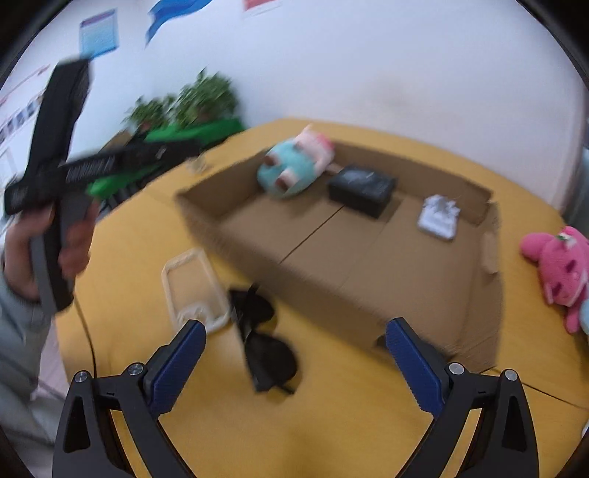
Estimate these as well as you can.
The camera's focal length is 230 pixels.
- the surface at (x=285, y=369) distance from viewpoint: 19.8 cm
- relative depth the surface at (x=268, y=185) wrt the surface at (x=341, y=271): 10.2 cm
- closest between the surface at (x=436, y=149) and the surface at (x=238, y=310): the surface at (x=238, y=310)
